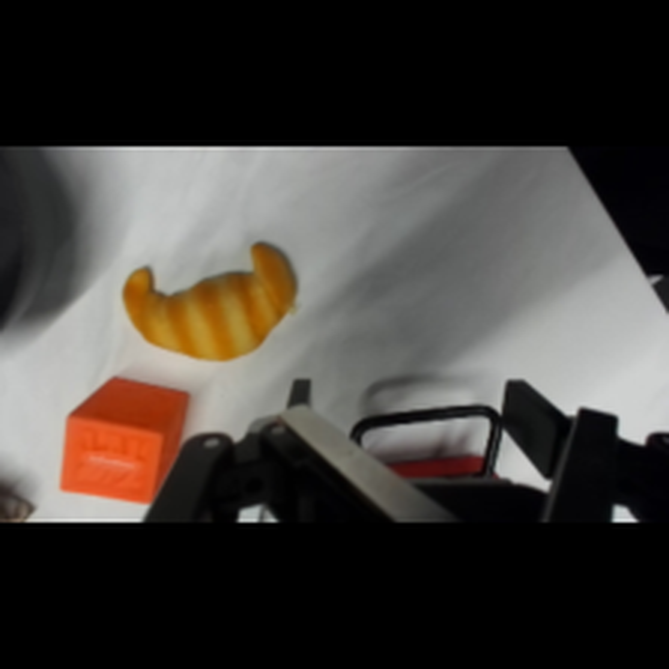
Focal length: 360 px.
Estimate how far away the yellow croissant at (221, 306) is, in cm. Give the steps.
Real size ≈ 10.6 cm
Edge pixels: (131, 325), (295, 291)
Apparent size = sqrt((295 - 131)^2 + (325 - 291)^2) = 167 px
Depth = focal length * real size / apparent size = 360 * 10.6 / 167 = 22.9 cm
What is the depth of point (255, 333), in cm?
22.7
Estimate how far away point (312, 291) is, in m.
0.245
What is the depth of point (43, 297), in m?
0.231
